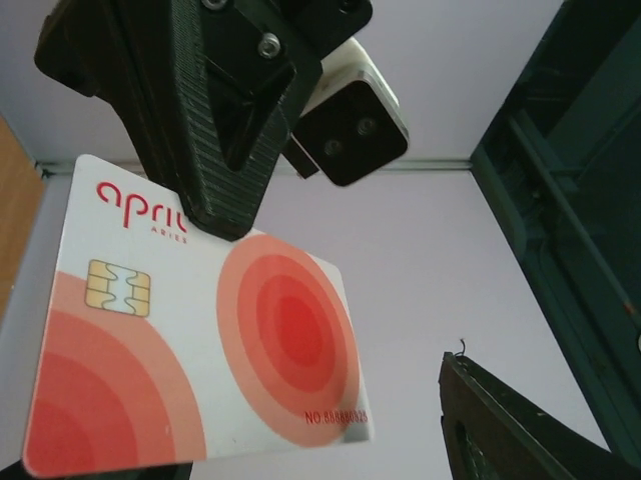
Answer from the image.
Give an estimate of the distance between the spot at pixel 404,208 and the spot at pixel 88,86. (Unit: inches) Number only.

29.8

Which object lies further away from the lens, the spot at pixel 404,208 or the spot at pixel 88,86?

spot at pixel 404,208

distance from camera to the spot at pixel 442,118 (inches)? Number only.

32.8

